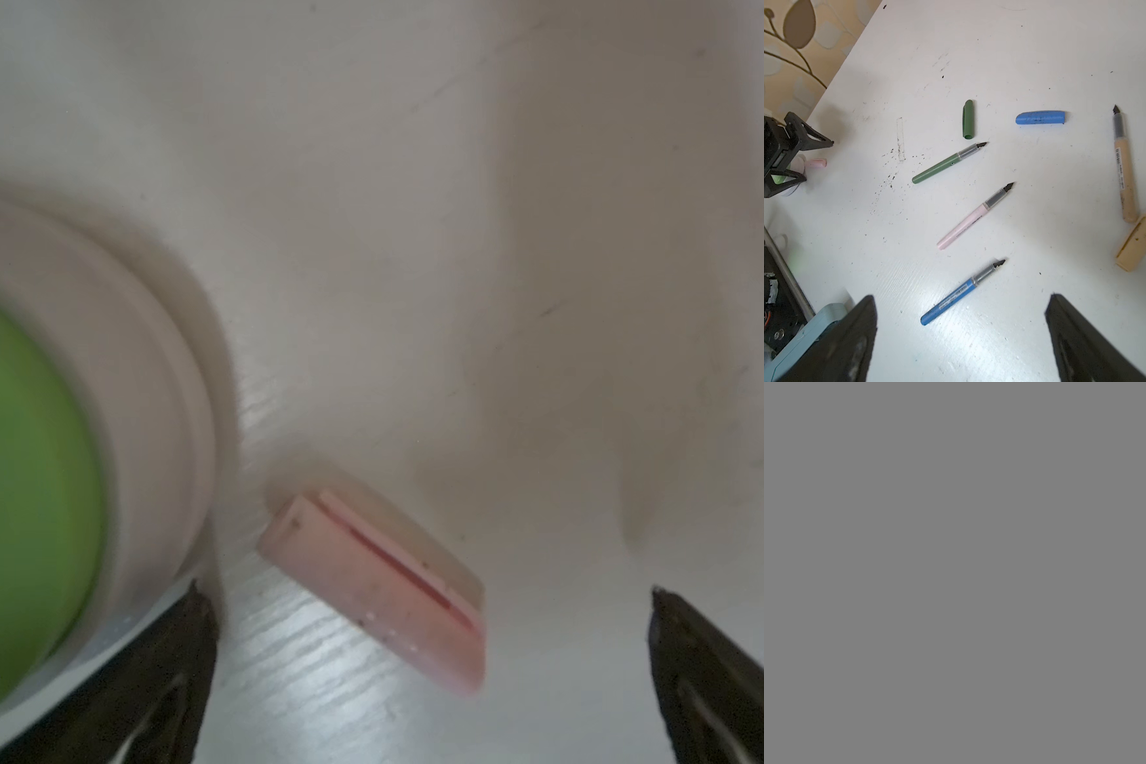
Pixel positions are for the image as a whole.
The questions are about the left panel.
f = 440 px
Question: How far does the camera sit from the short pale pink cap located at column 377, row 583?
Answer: The short pale pink cap located at column 377, row 583 sits about 94 millimeters away.

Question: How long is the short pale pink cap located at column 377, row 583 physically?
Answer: close to 58 millimeters

